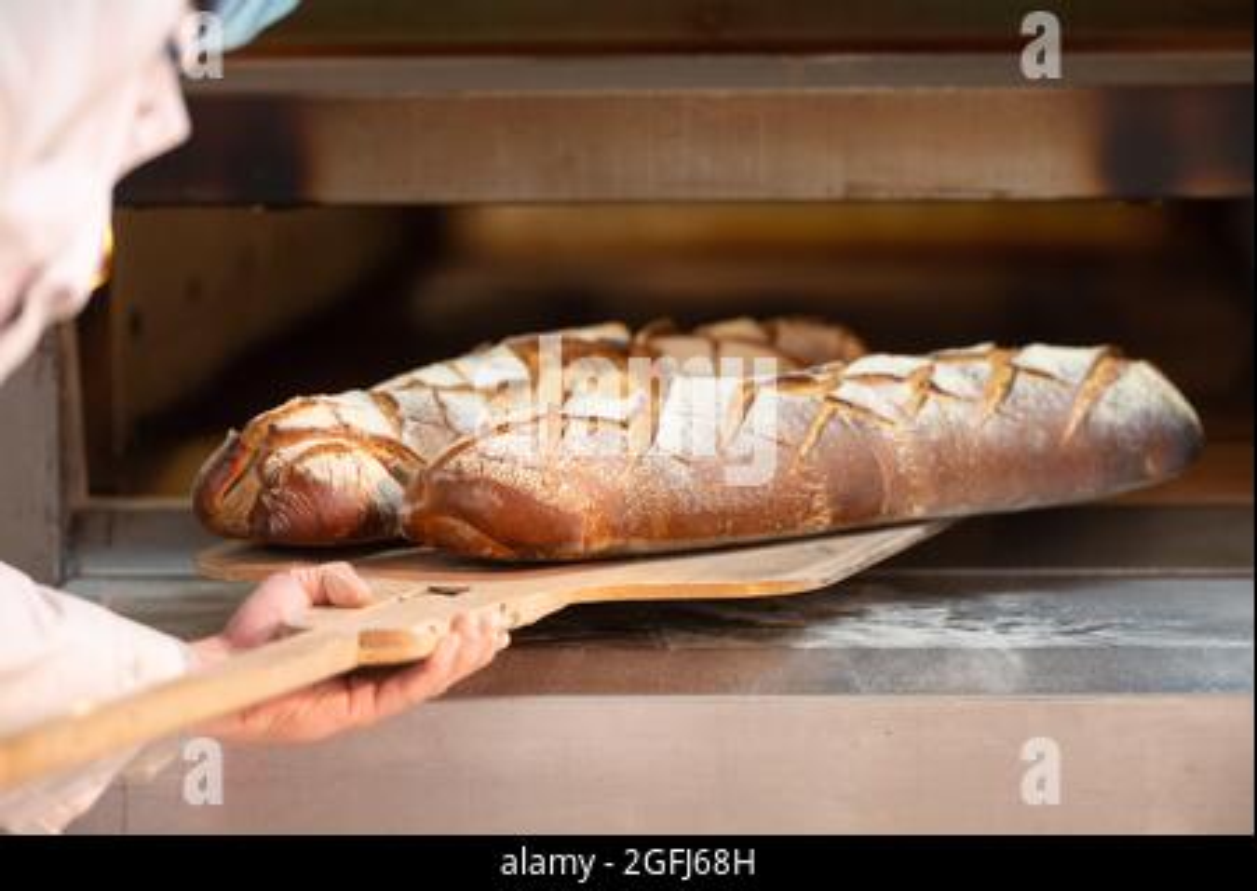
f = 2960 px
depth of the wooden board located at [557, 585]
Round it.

1.6 metres

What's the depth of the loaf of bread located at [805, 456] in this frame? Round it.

1.7 metres

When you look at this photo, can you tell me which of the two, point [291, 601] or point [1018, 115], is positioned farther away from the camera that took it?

point [1018, 115]

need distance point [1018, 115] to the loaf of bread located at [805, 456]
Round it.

0.3 metres

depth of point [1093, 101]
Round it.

1.8 metres

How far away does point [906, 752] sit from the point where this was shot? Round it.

1.6 metres

